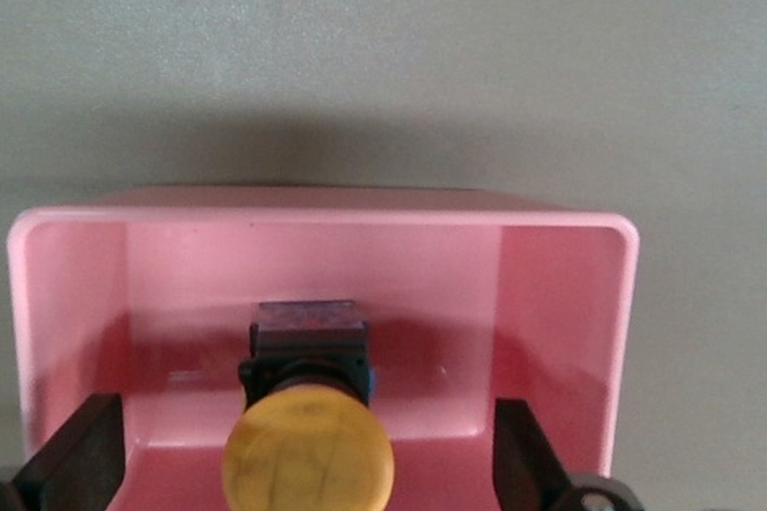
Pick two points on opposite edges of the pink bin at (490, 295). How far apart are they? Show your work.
Actual size: about 14.4 cm
Edges: (20, 379), (619, 379)
Size in pixels = 619 - 20 = 599 px
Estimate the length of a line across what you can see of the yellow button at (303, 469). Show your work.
Actual size: about 3.7 cm
Edges: (223, 469), (393, 469)
Size in pixels = 393 - 223 = 170 px
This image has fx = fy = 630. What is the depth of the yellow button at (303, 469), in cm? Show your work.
Depth = focal length * actual size / size in pixels = 630 * 3.7 / 170 = 13.7 cm
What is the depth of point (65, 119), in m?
0.198
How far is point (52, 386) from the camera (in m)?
0.148
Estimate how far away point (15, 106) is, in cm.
19.5
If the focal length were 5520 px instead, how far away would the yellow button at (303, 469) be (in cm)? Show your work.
Depth = focal length * actual size / size in pixels = 5520 * 3.7 / 170 = 120.1 cm
